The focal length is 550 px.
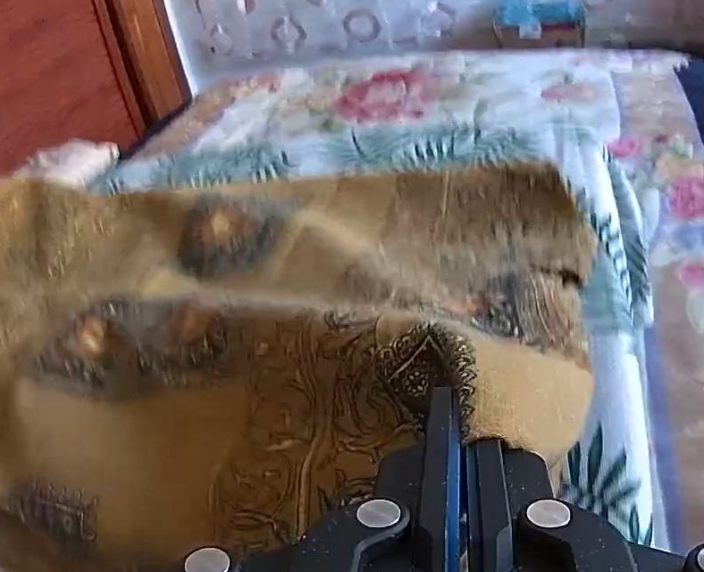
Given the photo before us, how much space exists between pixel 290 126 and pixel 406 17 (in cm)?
95.5

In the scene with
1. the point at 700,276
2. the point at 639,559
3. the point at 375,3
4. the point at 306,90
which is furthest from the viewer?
the point at 375,3

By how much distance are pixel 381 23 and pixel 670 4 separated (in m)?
1.02

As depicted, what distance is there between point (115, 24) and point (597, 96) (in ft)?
3.85

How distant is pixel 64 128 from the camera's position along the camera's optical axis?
113.5 centimetres

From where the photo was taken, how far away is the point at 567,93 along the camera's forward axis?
3.340ft

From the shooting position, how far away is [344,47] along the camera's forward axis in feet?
6.38

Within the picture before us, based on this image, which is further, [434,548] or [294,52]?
[294,52]

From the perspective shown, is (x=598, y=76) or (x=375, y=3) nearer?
(x=598, y=76)

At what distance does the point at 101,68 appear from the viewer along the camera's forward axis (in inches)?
48.04

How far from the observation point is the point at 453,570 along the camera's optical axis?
7.0cm

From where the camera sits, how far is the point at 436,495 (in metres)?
0.08

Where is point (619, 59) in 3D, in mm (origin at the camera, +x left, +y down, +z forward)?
(-612, -539, 1121)

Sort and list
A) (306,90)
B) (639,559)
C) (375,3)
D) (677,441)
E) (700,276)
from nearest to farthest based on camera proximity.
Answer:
(639,559) → (677,441) → (700,276) → (306,90) → (375,3)

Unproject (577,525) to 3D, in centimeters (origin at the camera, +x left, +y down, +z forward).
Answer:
(-3.1, 3.5, 7.0)

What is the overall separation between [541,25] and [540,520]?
5.859 feet

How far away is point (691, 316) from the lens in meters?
0.50

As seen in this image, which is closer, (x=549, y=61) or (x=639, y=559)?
(x=639, y=559)

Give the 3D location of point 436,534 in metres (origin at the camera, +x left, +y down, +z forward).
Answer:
(-0.011, 0.036, 0.074)

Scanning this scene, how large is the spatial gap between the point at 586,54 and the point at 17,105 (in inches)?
51.62

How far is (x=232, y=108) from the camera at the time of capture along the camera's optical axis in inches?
50.67

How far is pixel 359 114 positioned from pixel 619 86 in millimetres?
552

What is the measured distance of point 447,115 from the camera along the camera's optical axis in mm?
1033
